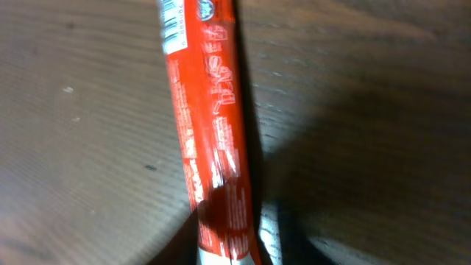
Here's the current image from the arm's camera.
forward distance from fingertips along the gripper's pointing direction to the barcode	2.7 cm
offset from gripper axis to the barcode	Left by 2.3 cm, up by 7.3 cm
the red packet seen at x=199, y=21 left or right of hand	Left
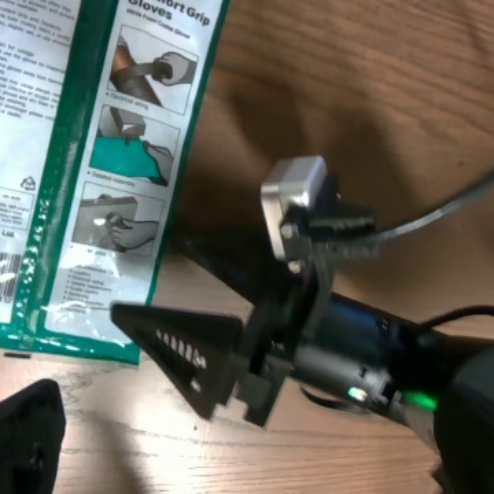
forward distance from fingertips along the gripper's pointing direction to the green glove package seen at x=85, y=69	21.0 cm
offset from gripper axis to the green glove package	Left by 9.4 cm, up by 5.2 cm
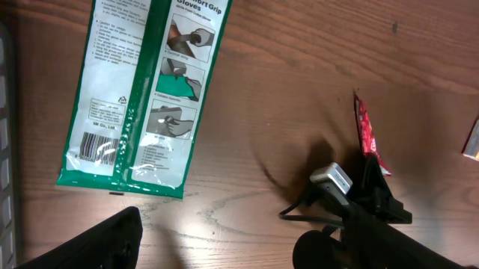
forward distance from fingertips along the gripper's pointing direction to the green glove package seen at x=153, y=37	21.0 cm
offset from gripper axis to the green glove package	Left by 9.4 cm, up by 5.2 cm
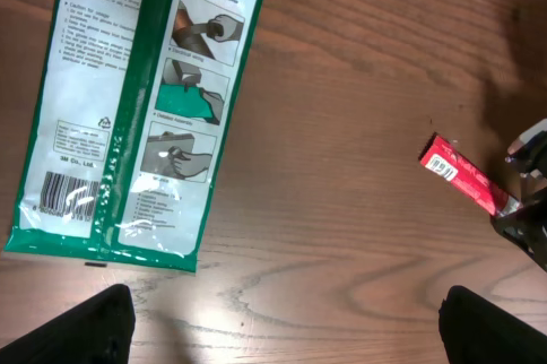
forward distance from fingertips along the gripper's pointing direction to the barcode seen at x=69, y=192	16.1 cm
offset from gripper axis to the green package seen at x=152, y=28	Left by 9.4 cm, up by 5.2 cm
